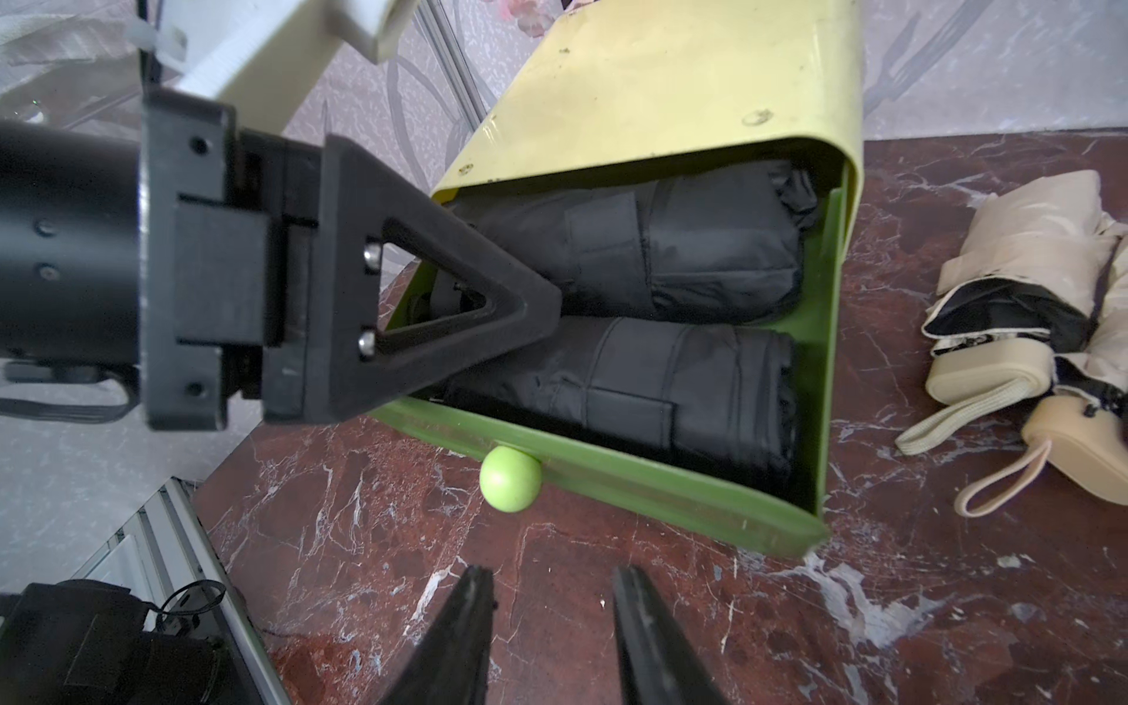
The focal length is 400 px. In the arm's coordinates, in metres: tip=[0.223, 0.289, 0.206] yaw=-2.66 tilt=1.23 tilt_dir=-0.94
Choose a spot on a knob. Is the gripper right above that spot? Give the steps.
Knob: pixel (510, 479)
Spot straight below the gripper: (681, 677)
Error right in the picture ≈ -0.025 m
Error up in the picture ≈ 0.038 m
Picture right, in the arm's axes = (cos(yaw), sin(yaw)) = (cos(-2.66), sin(-2.66)) = (-0.886, -0.463)
Picture up, in the arm's axes = (-sin(yaw), cos(yaw)) = (0.463, -0.886)
Move = error right × picture right + error up × picture up = -0.025 × (-0.886, -0.463) + 0.038 × (0.463, -0.886) = (0.040, -0.022) m
Goal = tip + move = (0.223, 0.289) + (0.040, -0.022) = (0.263, 0.267) m
Distance to move = √(0.040² + (-0.022)²) = 0.046 m
Lined up (within 0.02 m)? 0.046 ≥ 0.02, so no
